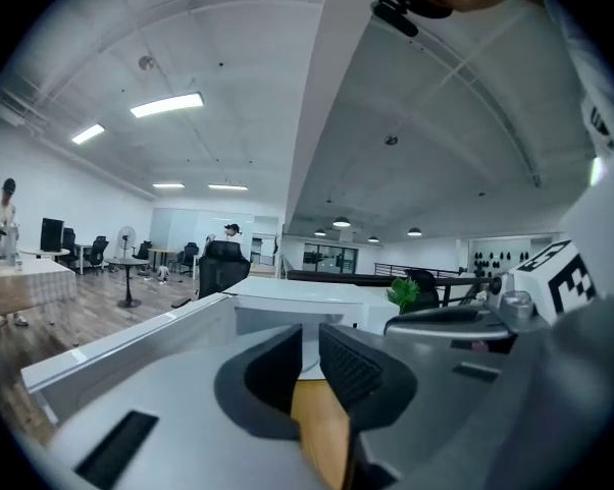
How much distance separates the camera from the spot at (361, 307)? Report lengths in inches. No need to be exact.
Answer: It's roughly 14 inches from the lens.
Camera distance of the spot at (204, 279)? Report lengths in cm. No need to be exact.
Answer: 118 centimetres, roughly.
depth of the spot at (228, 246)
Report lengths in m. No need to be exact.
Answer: Its depth is about 1.36 metres.
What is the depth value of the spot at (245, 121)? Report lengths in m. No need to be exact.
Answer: Somewhere near 2.14 metres.
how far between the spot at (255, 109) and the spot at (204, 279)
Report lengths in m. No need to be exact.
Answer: 2.56 metres or so.
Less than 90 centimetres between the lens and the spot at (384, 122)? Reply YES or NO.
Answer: NO
